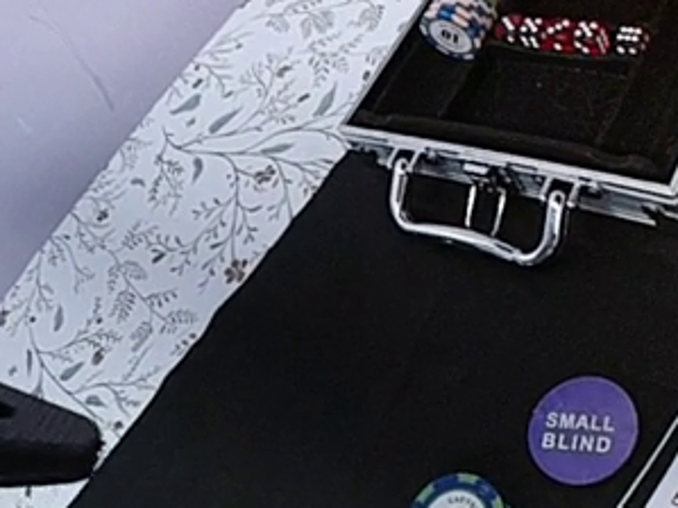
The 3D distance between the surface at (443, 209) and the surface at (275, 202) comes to 12.7 centimeters.
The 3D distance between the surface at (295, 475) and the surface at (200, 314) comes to 14.2 centimeters.
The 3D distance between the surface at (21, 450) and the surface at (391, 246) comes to 32.0 centimeters.
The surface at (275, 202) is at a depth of 49.0 centimeters.
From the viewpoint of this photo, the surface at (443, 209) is 40.5 centimeters away.
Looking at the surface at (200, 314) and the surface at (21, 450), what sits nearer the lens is the surface at (21, 450).
